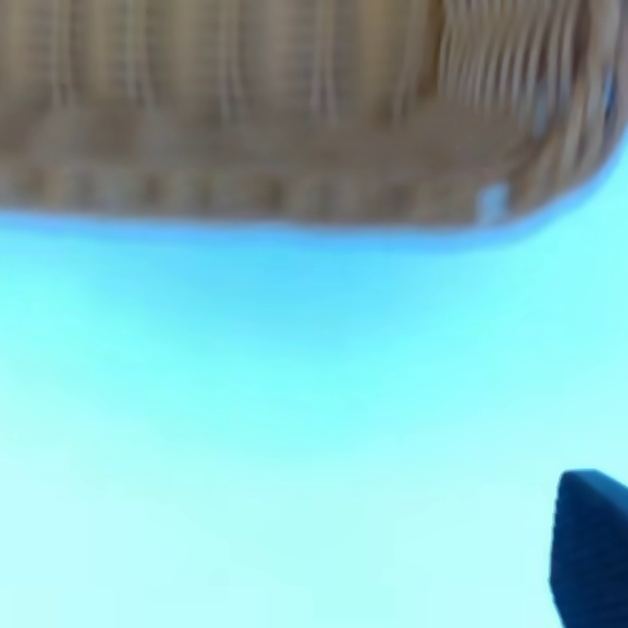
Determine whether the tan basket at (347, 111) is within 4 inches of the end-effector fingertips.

no

